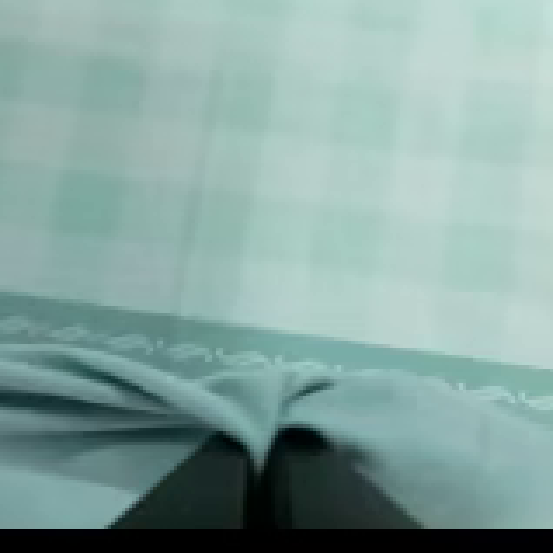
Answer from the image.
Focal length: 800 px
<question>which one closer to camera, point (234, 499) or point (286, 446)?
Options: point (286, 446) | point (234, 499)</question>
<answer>point (234, 499)</answer>
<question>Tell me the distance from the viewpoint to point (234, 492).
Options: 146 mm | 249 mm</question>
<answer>146 mm</answer>
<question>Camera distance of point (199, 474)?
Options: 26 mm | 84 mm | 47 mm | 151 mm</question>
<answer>151 mm</answer>
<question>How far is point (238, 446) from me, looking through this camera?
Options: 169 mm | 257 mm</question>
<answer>169 mm</answer>
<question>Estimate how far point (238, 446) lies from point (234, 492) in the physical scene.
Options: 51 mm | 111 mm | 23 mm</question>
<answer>23 mm</answer>
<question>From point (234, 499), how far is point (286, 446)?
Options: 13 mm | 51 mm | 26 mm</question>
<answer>26 mm</answer>
